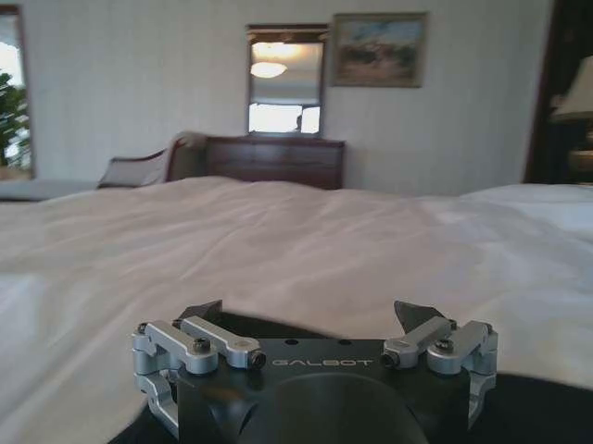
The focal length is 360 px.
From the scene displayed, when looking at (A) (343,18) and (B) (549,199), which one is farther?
(A) (343,18)

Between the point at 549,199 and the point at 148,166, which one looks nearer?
the point at 549,199

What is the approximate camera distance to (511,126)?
124.36 inches

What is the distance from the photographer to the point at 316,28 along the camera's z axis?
3192 millimetres

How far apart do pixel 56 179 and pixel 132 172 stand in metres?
0.90

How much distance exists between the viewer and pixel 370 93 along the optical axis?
3.28 m

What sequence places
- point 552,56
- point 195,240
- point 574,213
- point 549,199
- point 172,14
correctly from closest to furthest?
point 195,240 → point 574,213 → point 549,199 → point 552,56 → point 172,14

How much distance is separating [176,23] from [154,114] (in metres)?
0.87

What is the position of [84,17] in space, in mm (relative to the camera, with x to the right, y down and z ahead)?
(-2034, -2041, 3519)

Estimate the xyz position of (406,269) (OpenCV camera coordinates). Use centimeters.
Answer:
(13.6, 5.4, 43.3)

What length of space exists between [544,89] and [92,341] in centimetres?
369.1

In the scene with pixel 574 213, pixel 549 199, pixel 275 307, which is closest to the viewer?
pixel 275 307

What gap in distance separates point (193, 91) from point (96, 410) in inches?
145.62

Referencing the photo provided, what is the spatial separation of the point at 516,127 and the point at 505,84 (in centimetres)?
38.0

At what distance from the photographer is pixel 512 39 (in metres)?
3.04

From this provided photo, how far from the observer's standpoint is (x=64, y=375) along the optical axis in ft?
0.67

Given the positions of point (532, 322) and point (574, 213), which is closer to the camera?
point (532, 322)

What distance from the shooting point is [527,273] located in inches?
17.31

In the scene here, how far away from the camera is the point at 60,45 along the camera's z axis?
11.809 feet

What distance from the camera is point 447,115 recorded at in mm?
3220

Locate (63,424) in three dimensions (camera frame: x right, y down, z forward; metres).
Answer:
(-0.111, 0.097, 0.175)

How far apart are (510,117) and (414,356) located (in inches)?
145.17

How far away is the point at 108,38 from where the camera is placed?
11.560 feet
